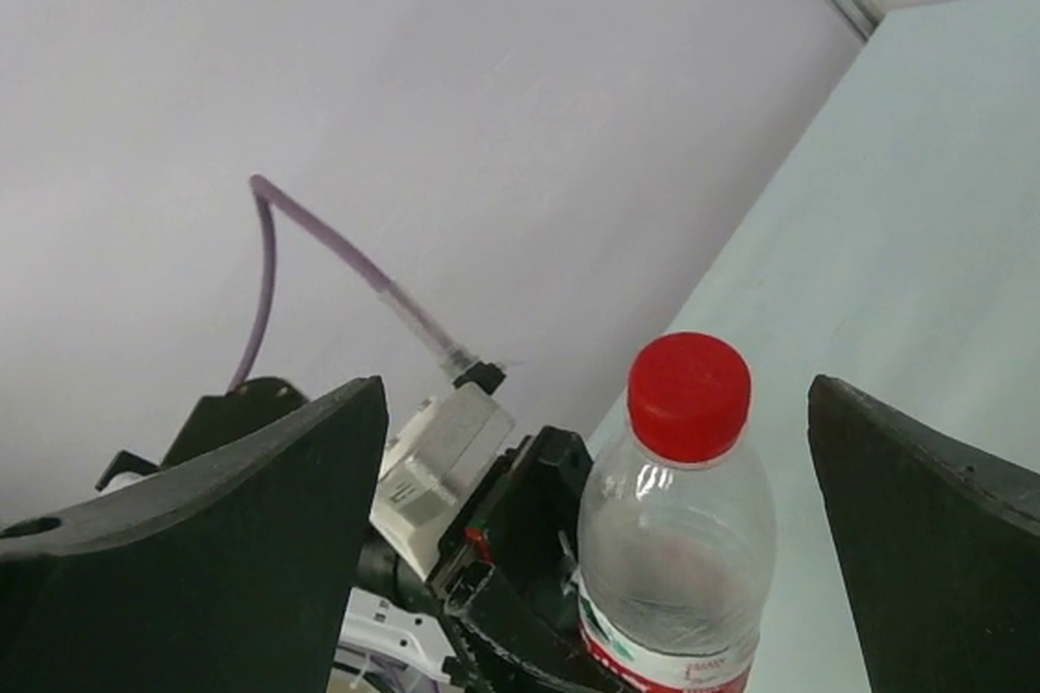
If this image were split down the middle into two tiles, which tile would hold the red cap at pixel (690, 378), right or left?
right
Turned upside down by a half turn, would the image show the bottle at pixel (677, 504) in its right half?
no
If objects were handed over in order from the top of the image to the bottom, which of the bottle at pixel (677, 504) or the red cap at pixel (690, 378) would be handed over first?
the red cap
If the red cap at pixel (690, 378) slid sideways at a constant speed, which way, left or right, would get it out of the photo sooner?
right
If this image were a map with north pointing up, which of the red cap at pixel (690, 378) or the bottle at pixel (677, 504) would lie further north?
the red cap
